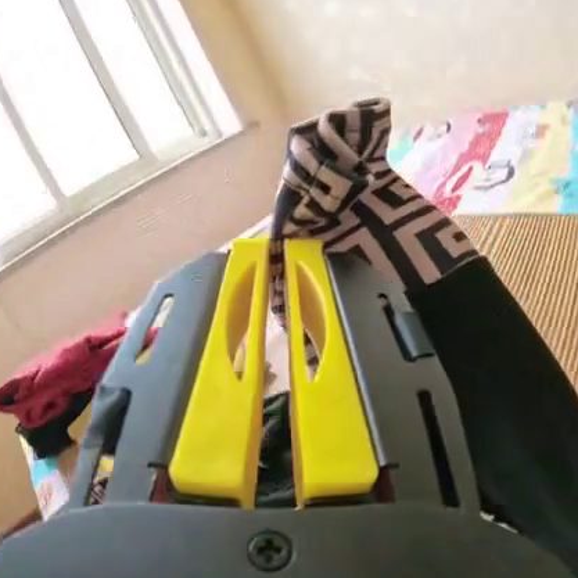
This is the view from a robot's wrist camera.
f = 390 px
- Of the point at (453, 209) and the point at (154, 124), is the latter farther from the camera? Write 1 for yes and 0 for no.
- 1
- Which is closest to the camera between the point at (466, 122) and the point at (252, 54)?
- The point at (466, 122).
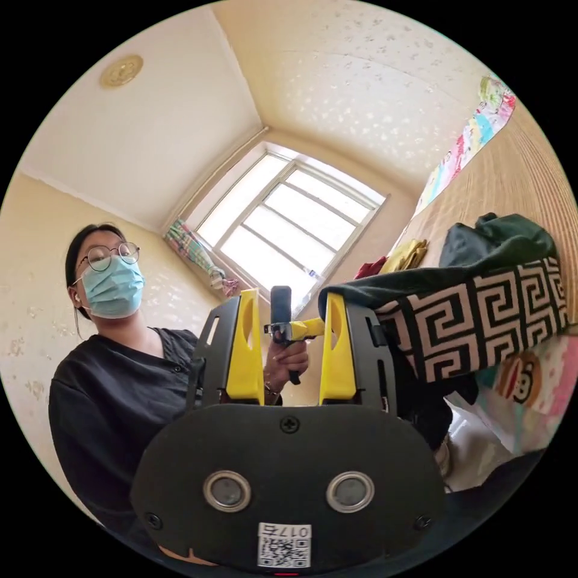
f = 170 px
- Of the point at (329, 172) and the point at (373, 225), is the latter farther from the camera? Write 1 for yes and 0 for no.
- 0
